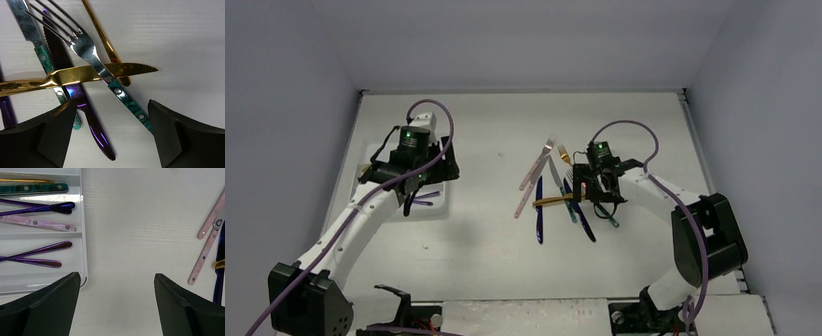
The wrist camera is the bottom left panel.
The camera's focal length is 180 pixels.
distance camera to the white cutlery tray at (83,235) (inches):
11
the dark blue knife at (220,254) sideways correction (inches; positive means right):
+8
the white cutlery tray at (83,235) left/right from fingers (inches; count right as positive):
-2
